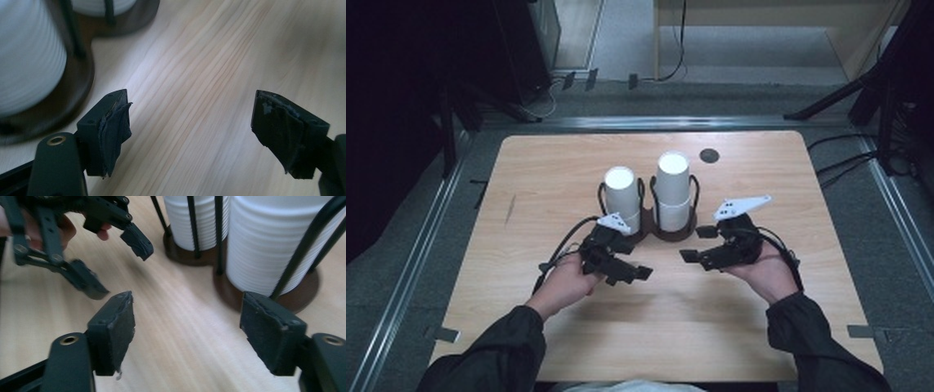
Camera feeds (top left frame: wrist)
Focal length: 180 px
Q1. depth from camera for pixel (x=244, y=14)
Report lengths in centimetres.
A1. 24.6 cm

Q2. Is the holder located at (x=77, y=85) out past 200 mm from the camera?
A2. no

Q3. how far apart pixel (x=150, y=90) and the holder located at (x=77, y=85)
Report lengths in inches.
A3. 2.3 in

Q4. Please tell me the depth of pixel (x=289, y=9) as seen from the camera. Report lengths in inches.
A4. 11.5 in

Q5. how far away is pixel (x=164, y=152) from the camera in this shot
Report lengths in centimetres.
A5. 13.9 cm

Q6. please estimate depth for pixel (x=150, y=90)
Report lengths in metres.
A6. 0.156 m

